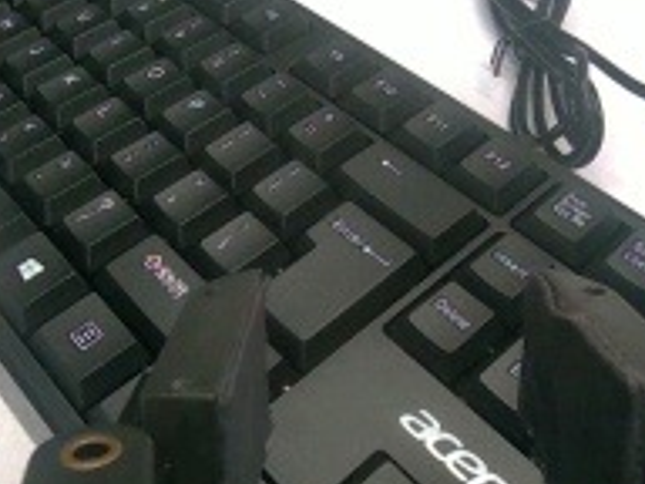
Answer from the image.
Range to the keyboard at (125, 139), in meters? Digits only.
0.189

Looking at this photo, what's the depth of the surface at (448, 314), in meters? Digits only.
0.148

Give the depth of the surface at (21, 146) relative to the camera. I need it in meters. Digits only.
0.187

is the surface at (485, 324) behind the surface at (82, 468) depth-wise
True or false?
True

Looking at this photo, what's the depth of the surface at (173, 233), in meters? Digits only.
0.168

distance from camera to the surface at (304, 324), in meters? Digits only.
0.148

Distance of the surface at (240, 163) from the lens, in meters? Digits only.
0.178

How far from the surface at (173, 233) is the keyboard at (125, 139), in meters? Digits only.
0.036

